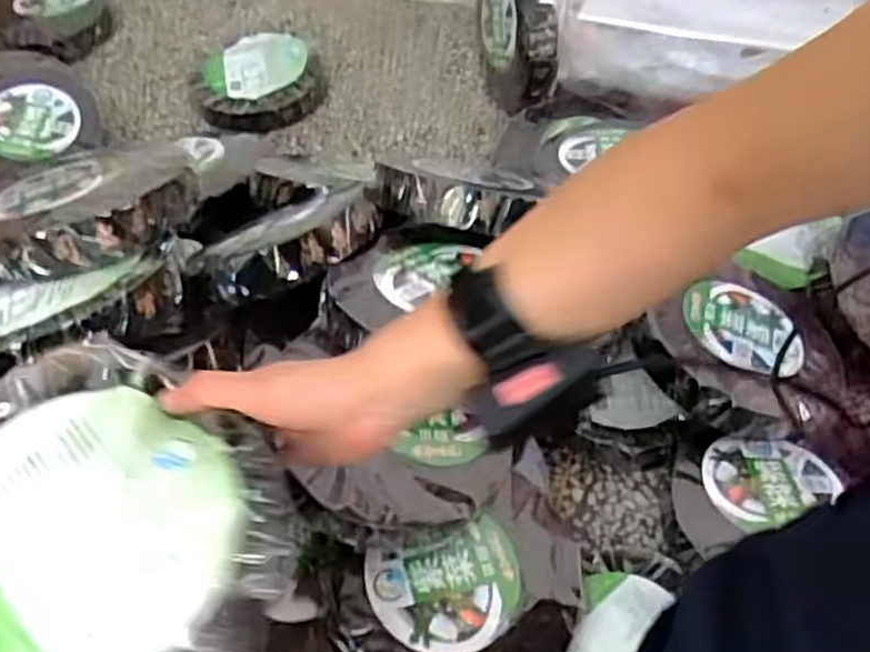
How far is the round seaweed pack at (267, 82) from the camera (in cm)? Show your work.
Edges: (190, 83), (328, 84)
Actual span ≈ 20.4 cm
Apparent span = √((328 - 190)² + (84 - 83)²) = 138 px
Focal length ≈ 800 px
Distance from the camera = focal length × actual span / apparent span = 800 × 20.4 / 138 = 118.3 cm
